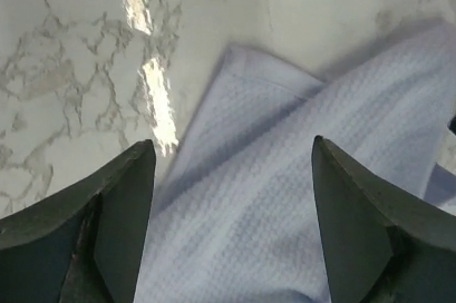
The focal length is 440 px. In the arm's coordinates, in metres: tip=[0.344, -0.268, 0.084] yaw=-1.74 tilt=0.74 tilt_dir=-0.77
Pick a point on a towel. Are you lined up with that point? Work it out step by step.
Towel: pixel (233, 272)
Spot straight below the gripper: (161, 96)
Gap right in the picture: about 0.032 m
Gap up in the picture: about -0.106 m
Picture right, in the arm's axes = (cos(yaw), sin(yaw)) = (cos(-1.74), sin(-1.74)) = (-0.168, -0.986)
Picture up, in the arm's axes = (-sin(yaw), cos(yaw)) = (0.986, -0.168)
Move = gap right * picture right + gap up * picture up = 0.032 * (-0.168, -0.986) + (-0.106) * (0.986, -0.168) = (-0.110, -0.014) m
Target = tip + move = (0.344, -0.268) + (-0.110, -0.014) = (0.234, -0.282) m
Distance to move = sqrt((-0.110)^2 + (-0.014)^2) = 0.111 m
Lined up (within 0.02 m)? 0.111 >= 0.02, so no
